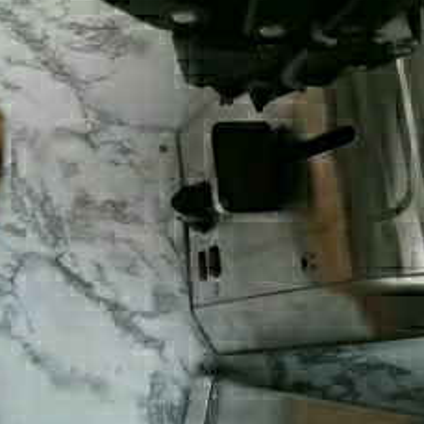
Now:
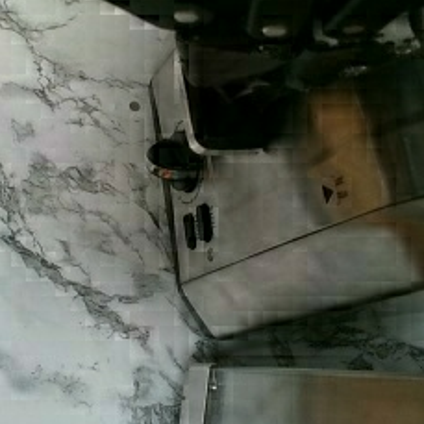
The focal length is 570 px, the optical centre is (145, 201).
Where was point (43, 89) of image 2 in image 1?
[88, 133]
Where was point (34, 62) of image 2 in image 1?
[81, 109]
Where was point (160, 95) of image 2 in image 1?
[185, 143]
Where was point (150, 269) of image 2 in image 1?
[169, 290]
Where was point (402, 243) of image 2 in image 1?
[357, 308]
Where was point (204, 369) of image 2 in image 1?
[207, 383]
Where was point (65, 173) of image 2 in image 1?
[102, 206]
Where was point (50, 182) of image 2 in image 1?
[90, 213]
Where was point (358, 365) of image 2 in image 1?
[341, 380]
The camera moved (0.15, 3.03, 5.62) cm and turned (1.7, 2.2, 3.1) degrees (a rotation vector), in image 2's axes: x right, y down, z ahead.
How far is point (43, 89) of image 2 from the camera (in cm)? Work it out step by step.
Match in image 1: (88, 133)
Lens distortion: small
With the camera's turn undone = (88, 133) rotated by (-1.7, -2.2, -3.1) degrees = (63, 154)
Parallax in y = 154 − 89 = 65 px
Pixels from centre = 154 − 201 = -47 px
Depth = (focal length × move down − pixels from centre × move ahead) ÷ parallax = (570 × 3.03 − (-47) × 5.62) ÷ 65 = (1727.1 − (-264.14)) ÷ 65 = 1991.24 ÷ 65 = 30.6 cm
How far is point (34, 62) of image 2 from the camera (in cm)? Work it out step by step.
Match in image 1: (81, 109)
Lens distortion: small
With the camera's turn undone = (81, 109) rotated by (-1.7, -2.2, -3.1) degrees = (55, 130)
Parallax in y = 130 − 62 = 68 px
Pixels from centre = 130 − 201 = -71 px
Depth = (focal length × move down − pixels from centre × move ahead) ÷ parallax = (570 × 3.03 − (-71) × 5.62) ÷ 68 = (1727.1 − (-399.02)) ÷ 68 = 2126.12 ÷ 68 = 31.3 cm
